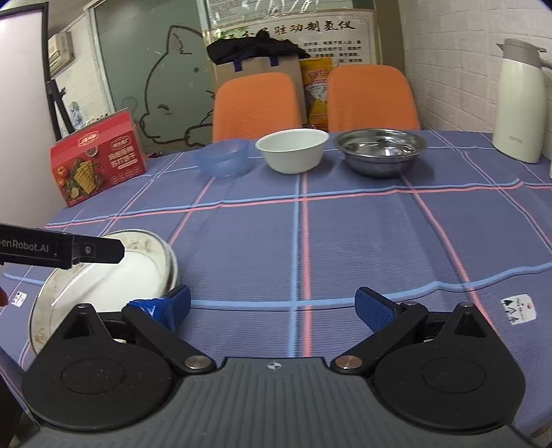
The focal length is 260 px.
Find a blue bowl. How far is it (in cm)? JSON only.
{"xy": [221, 159], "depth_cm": 39.7}
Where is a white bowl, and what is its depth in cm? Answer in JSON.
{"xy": [294, 154], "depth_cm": 35.5}
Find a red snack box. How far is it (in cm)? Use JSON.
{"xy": [100, 156], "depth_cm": 47.1}
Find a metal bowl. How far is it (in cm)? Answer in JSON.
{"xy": [393, 156], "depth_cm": 30.0}
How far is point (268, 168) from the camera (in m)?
0.428
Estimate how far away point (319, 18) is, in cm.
102.6
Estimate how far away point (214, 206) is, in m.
0.349
